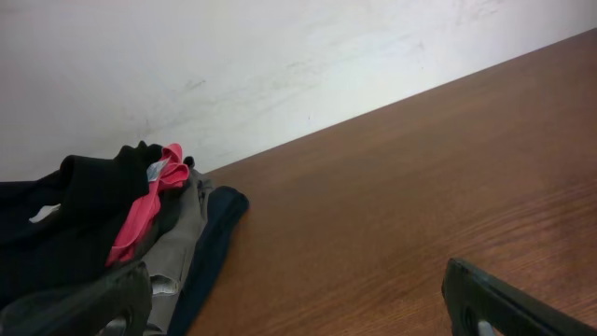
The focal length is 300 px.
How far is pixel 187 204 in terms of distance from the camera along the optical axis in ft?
1.30

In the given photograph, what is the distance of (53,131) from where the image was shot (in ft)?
1.74

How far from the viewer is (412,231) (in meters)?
0.33

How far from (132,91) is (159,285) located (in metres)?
0.38

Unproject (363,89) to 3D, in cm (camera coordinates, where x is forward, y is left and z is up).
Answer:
(63.1, -13.3, 16.5)

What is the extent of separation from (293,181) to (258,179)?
72 millimetres

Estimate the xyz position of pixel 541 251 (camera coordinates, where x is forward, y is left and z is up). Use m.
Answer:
(0.269, -0.217, -0.074)

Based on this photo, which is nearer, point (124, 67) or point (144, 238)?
point (144, 238)

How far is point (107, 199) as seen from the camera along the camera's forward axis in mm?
302

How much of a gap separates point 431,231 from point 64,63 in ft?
1.98

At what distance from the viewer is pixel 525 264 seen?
26.3cm

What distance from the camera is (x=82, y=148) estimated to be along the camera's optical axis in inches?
21.81

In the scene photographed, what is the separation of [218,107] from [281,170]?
17.4cm

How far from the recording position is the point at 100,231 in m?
0.29

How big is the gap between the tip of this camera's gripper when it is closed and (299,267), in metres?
0.25

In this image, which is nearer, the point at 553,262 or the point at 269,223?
the point at 553,262

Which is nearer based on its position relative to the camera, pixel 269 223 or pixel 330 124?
pixel 269 223

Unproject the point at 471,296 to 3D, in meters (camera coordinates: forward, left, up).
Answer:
(0.081, -0.046, -0.034)

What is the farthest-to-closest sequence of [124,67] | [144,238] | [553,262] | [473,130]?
1. [124,67]
2. [473,130]
3. [144,238]
4. [553,262]

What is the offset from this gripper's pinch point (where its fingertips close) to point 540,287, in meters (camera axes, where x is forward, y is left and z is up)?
(0.148, -0.196, -0.063)

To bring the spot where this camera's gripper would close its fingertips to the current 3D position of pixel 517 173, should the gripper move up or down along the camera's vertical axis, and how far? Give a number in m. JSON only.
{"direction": "up", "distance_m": 0.028}

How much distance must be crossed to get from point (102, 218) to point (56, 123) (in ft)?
1.15

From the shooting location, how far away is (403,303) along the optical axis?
0.871 feet

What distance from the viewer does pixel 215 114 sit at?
0.58 metres

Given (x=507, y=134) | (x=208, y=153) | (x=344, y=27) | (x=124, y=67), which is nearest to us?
(x=507, y=134)

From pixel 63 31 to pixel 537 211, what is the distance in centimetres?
69.0

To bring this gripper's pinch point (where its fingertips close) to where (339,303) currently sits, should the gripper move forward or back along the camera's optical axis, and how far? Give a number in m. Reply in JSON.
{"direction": "forward", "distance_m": 0.188}
